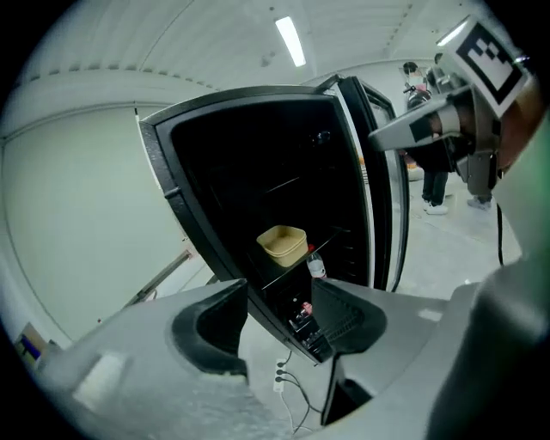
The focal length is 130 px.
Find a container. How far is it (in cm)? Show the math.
Location: (282, 245)
Endpoints: (269, 256), (301, 229)
Size in the image = sqrt((301 - 269)^2 + (256 - 229)^2) = 42 px
True size ≈ 13.0 cm
Distance from the camera = focal length * true size / size in the image = 130 * 13.0 / 42 = 40.2 cm
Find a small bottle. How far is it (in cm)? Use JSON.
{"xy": [316, 264], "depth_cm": 48.6}
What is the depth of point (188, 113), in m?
0.120
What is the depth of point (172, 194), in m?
0.131
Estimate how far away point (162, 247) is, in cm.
121.4
